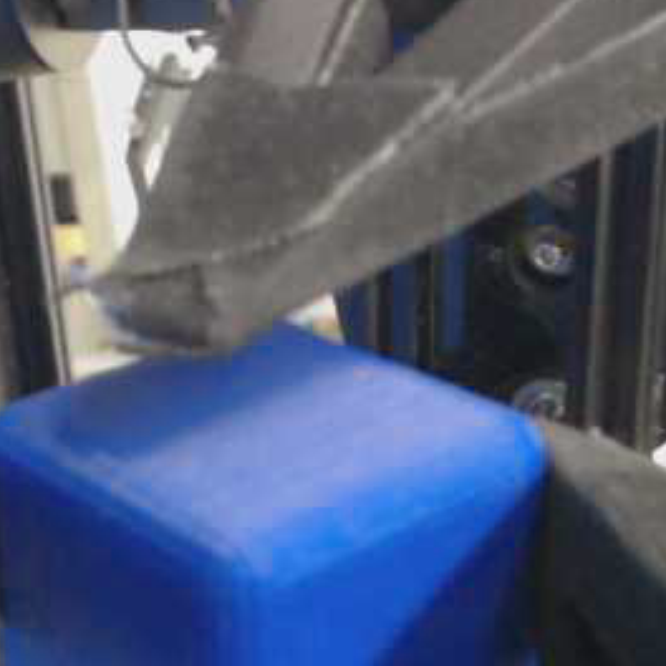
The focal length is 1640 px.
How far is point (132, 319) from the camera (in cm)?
13.6
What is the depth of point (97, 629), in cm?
14.0
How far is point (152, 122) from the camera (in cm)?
100.8
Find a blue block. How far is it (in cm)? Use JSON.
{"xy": [263, 543], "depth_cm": 12.8}
